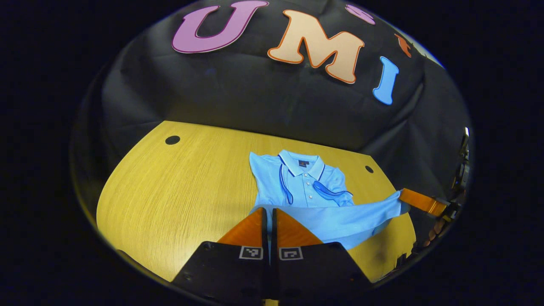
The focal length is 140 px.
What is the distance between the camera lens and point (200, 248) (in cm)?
5.8

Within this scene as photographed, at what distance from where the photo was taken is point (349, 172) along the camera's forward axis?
447 mm

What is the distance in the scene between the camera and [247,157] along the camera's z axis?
15.23 inches

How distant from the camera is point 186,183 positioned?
0.26m

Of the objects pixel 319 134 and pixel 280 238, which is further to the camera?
pixel 319 134

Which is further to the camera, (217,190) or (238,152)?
(238,152)

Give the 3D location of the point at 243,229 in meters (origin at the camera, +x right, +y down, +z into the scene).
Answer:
(-0.024, 0.070, 0.094)

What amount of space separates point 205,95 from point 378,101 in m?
0.67

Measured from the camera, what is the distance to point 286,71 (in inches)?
13.37

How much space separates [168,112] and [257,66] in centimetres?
38.0

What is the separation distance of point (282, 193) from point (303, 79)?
1.258 feet

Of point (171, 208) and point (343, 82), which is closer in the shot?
point (171, 208)

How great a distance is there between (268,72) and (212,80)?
177 millimetres

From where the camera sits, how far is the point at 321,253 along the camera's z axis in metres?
0.06

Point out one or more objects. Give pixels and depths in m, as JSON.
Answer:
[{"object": "light blue polo shirt", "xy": [306, 187], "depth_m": 0.342}, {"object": "wooden table", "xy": [170, 191], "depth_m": 0.232}]

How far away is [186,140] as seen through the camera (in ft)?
1.25

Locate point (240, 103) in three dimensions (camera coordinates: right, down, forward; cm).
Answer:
(-10.3, -19.2, 41.0)

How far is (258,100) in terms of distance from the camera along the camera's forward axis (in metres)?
0.41
